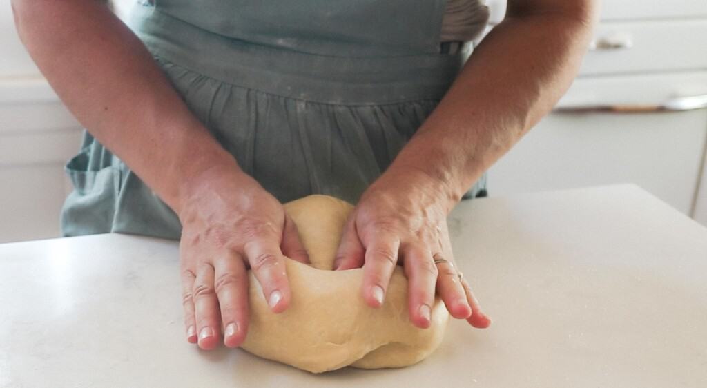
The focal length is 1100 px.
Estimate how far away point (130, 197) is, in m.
1.330
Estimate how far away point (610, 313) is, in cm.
116.0
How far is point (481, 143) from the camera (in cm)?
126.5
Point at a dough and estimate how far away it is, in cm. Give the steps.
Location: (336, 306)
Edge pixels: (250, 274), (413, 363)
Size in the image = sqrt((413 - 250)^2 + (363 - 274)^2) = 186 px
Real size ≈ 18.0 cm
Depth = focal length * real size / size in the image = 1100 * 18.0 / 186 = 106.5 cm
